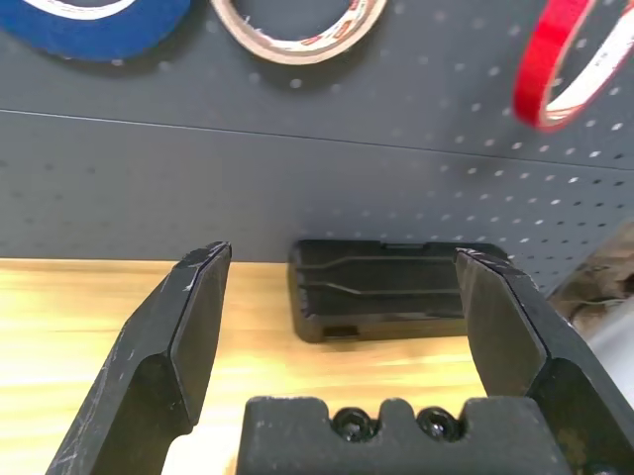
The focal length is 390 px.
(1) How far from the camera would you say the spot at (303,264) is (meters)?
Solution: 0.31 m
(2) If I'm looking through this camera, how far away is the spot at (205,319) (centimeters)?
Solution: 10 cm
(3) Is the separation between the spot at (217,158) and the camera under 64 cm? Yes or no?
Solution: yes
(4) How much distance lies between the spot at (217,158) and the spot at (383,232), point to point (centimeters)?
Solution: 16 cm
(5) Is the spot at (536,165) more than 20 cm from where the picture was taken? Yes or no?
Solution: yes
